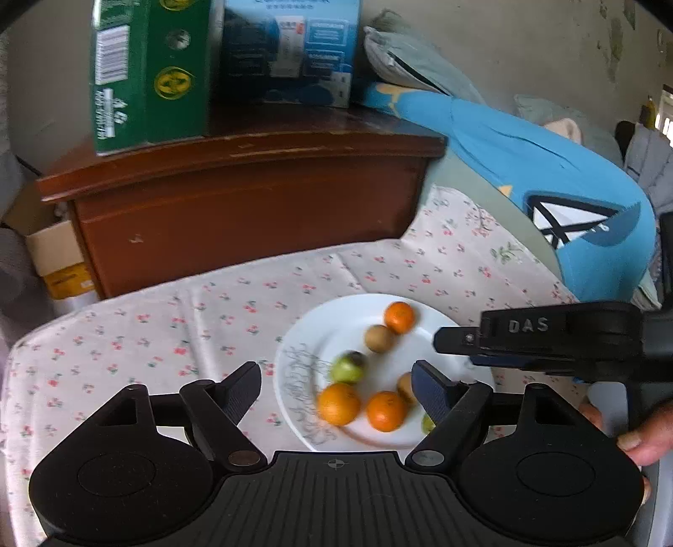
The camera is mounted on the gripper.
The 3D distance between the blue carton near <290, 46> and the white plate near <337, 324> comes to 46.0cm.
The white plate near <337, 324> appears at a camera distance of 31.9cm.
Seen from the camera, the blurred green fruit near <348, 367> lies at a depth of 26.5cm.
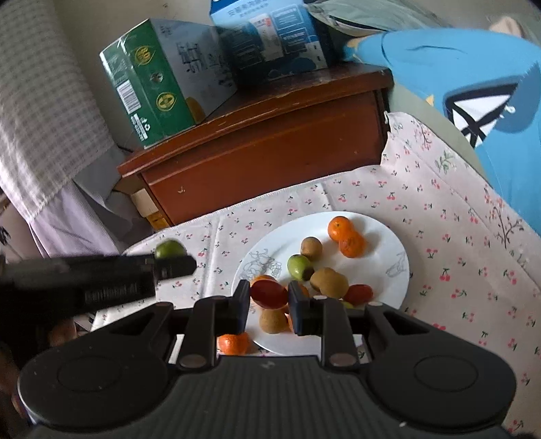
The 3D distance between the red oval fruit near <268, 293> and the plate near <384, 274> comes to 16.9cm.
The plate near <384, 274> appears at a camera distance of 24.9cm.
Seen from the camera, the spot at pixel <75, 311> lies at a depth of 9.2cm.
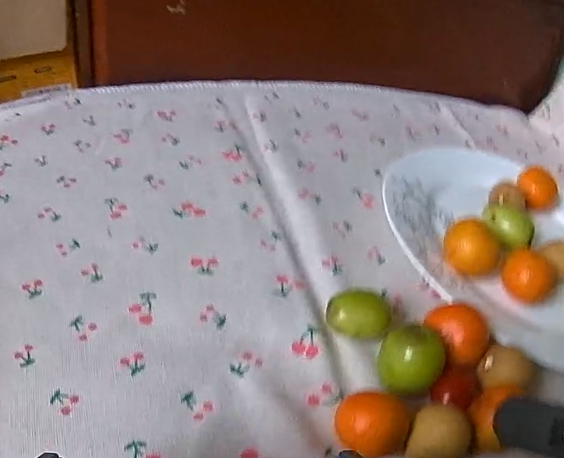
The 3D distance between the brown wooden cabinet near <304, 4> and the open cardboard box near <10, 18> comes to 28.2cm.
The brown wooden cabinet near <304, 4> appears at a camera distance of 39.5cm.
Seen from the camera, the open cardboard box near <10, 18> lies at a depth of 43.8cm.
